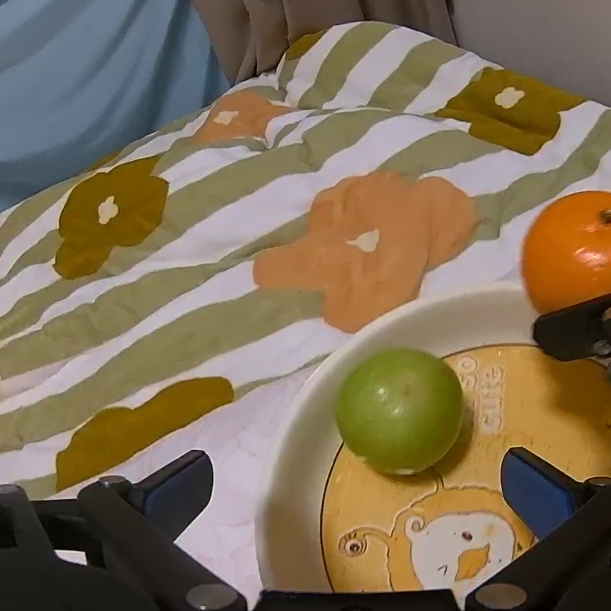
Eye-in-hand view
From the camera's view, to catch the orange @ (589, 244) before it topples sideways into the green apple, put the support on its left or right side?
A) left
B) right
A
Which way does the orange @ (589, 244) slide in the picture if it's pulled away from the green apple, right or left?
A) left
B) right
B
